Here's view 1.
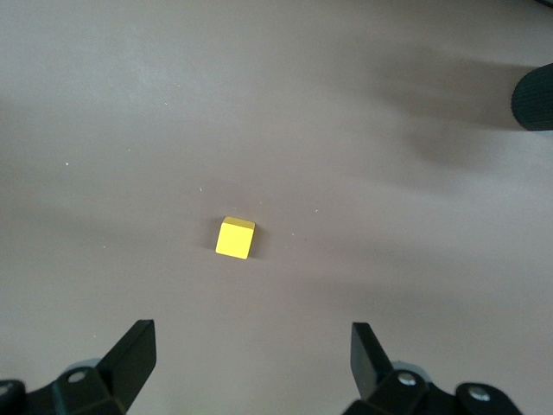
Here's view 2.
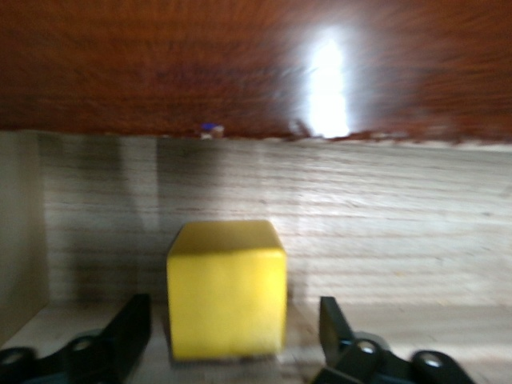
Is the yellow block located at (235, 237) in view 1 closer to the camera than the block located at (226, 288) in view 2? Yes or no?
No.
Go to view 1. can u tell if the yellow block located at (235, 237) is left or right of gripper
Left.
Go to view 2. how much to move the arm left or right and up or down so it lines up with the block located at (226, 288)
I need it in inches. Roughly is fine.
Left: 0 inches, up: 1 inch.
